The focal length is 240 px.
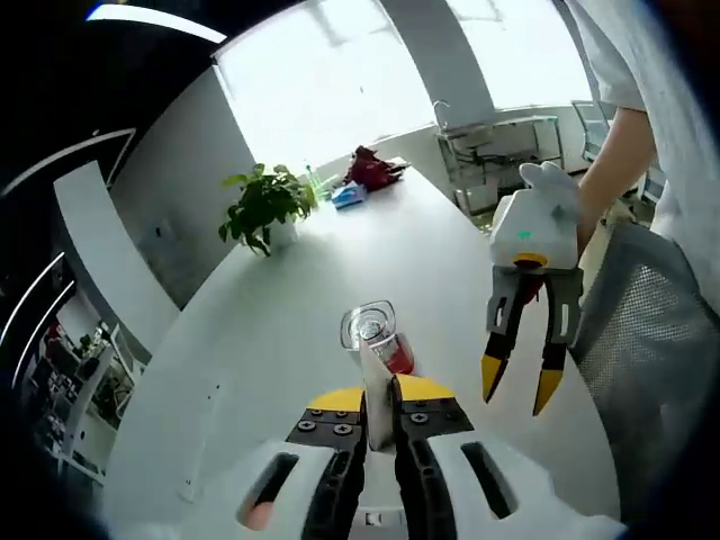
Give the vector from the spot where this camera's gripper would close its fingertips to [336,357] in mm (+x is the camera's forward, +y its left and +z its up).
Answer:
(230, 41, -86)

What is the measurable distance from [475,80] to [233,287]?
253.7cm

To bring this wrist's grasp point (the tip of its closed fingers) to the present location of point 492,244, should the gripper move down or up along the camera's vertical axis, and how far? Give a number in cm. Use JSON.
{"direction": "up", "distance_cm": 6.8}

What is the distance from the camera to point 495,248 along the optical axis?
5.88 inches

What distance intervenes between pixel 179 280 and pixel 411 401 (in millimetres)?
3650

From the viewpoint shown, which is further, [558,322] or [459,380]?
[459,380]

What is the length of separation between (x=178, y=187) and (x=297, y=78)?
1.80 metres

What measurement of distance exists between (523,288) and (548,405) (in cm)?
14.0

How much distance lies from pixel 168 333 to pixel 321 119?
2.09 meters

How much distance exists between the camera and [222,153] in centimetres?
193.0

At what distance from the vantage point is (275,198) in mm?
753

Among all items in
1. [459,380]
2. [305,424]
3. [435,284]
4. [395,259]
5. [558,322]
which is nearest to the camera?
[305,424]

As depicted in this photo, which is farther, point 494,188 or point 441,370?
point 494,188

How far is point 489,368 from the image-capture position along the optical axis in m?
0.18

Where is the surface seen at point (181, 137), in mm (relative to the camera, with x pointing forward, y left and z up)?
(1746, 2036, 1468)

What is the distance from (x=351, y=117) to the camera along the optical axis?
1.90m

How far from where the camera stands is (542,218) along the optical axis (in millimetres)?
125

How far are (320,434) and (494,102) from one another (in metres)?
2.74

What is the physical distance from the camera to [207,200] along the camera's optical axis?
7.080 ft

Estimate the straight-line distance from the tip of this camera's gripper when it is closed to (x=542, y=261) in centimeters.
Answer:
13.6

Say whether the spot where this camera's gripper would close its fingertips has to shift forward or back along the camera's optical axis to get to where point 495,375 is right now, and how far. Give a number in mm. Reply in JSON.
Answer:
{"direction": "forward", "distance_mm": 54}

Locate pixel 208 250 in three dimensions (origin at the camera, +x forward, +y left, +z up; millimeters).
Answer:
(2453, 1903, 239)

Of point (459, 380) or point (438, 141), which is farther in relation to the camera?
point (438, 141)

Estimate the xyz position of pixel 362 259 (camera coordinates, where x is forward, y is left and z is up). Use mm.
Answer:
(573, 5, 25)

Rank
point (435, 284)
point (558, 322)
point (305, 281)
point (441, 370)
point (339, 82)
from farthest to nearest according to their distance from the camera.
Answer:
point (339, 82)
point (305, 281)
point (435, 284)
point (441, 370)
point (558, 322)

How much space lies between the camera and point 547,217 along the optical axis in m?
0.12

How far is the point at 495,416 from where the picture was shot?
191 millimetres
